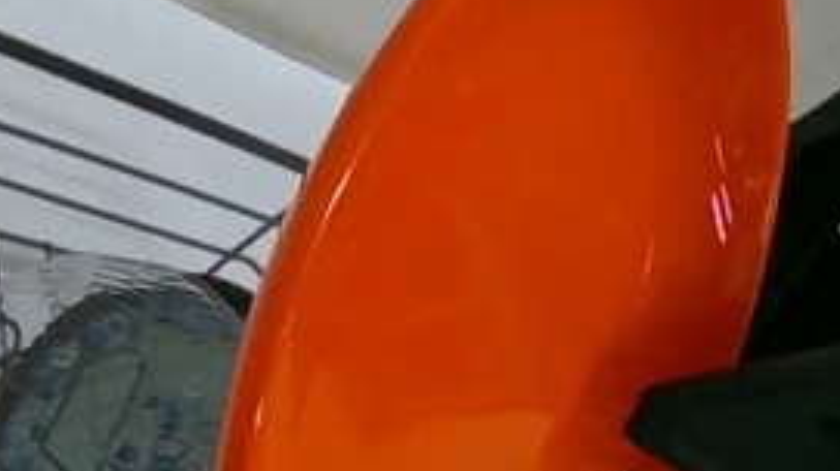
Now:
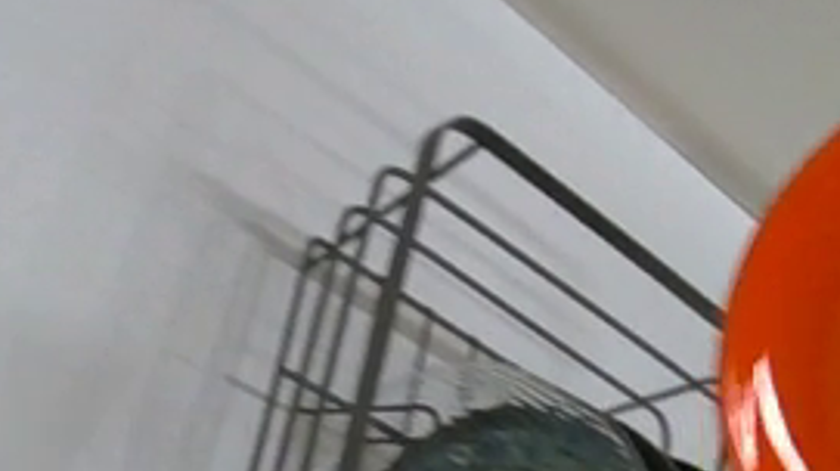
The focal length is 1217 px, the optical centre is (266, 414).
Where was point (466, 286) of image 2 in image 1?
[14, 192]
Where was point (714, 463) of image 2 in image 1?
hidden
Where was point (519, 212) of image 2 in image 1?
[49, 106]
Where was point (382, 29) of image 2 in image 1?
out of view
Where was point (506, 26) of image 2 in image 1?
out of view
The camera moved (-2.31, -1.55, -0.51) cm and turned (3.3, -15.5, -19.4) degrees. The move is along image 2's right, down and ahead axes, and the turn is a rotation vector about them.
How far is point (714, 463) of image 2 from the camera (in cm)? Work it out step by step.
Match in image 1: hidden, so can't triangulate
Estimated depth ≈ 70.4 cm
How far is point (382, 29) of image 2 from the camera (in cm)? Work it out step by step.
Match in image 1: out of view, so can't triangulate
Estimated depth ≈ 58.6 cm
